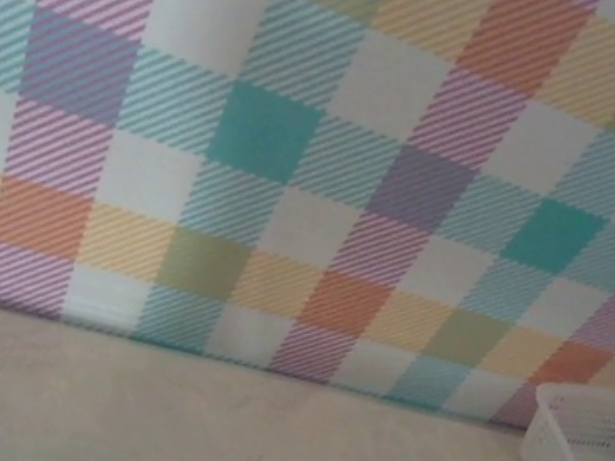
1. From this vantage point, how far off is point (614, 272)? Use a full sentence.
The estimated depth of point (614, 272) from the camera is 78.2cm.
2. the depth at point (530, 10)? Use a full sentence.
In this image, the depth of point (530, 10) is roughly 57.7cm.
3. Can you tell how far point (84, 88) is from the camera? Use a full sentence.
Along the camera's viewing axis, point (84, 88) is 58.4cm out.
4. How far into the scene is point (106, 89), counting from the camera? Use a full sentence.
From the lens, point (106, 89) is about 58.7cm away.
5. Estimate the camera's range to point (607, 98). Use a full sentence.
Measured from the camera, point (607, 98) is 63.6cm away.
6. Has point (550, 248) got more than 200cm of space between it and the camera?
No
7. What's the range from the camera to point (508, 272)? Use a full sentence.
Point (508, 272) appears at a camera distance of 76.7cm.
